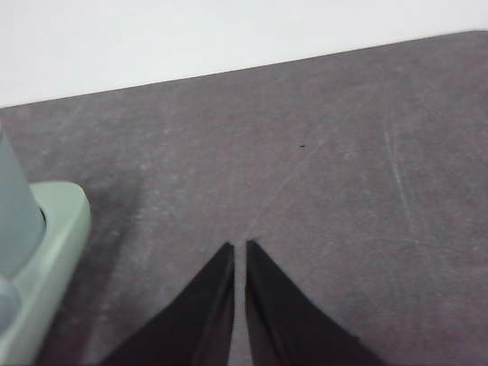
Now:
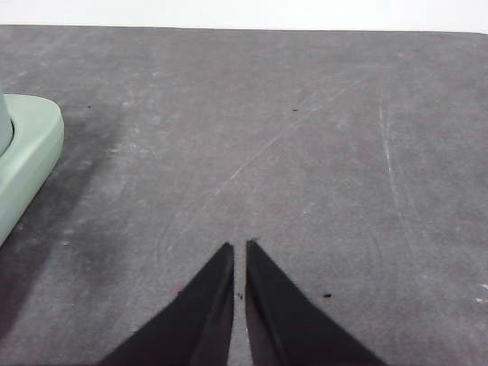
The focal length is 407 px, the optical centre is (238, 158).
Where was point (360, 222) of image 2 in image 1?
[379, 256]
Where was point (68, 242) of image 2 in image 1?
[106, 317]
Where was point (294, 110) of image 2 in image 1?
[302, 146]
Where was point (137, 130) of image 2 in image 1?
[157, 192]
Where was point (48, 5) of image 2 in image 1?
[61, 80]
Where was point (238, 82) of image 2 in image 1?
[245, 126]
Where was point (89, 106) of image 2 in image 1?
[110, 174]
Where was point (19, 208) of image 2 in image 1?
[59, 294]
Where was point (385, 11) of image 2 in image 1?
[377, 28]
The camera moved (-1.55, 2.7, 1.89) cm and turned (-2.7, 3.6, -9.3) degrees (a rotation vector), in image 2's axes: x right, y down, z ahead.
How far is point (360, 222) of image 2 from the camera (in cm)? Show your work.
Same point in image 1: (379, 256)
Lens distortion: small
With the camera's turn undone = (379, 256) rotated by (2.7, -3.6, 9.3) degrees = (334, 253)
Shift in y = 253 - 222 = 31 px
Pixels from centre = 253 - 158 = 95 px
Depth = (focal length * move down - pixels from centre * move ahead) / shift = (407 * 2.7 - 95 * 1.89) / 31 = (1098.9 - 179.55) / 31 = 919.35 / 31 = 29.7 cm
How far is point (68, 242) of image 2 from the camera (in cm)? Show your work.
Same point in image 1: (106, 317)
Lens distortion: small
With the camera's turn undone = (106, 317) rotated by (2.7, -3.6, 9.3) degrees = (57, 273)
Shift in y = 273 - 242 = 31 px
Pixels from centre = 273 - 158 = 115 px
Depth = (focal length * move down - pixels from centre * move ahead) / shift = (407 * 2.7 - 115 * 1.89) / 31 = (1098.9 - 217.35) / 31 = 881.55 / 31 = 28.4 cm
